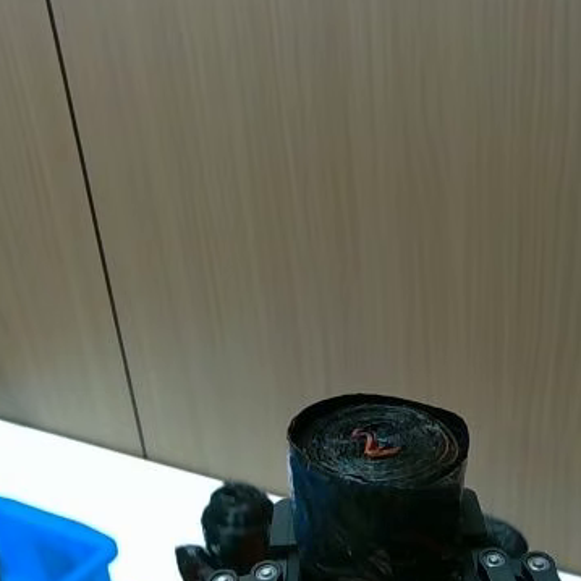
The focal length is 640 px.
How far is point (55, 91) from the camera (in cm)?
55.4
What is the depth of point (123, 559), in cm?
53.2
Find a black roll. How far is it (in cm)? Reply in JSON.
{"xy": [376, 462], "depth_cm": 13.9}
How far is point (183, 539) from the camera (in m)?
0.55
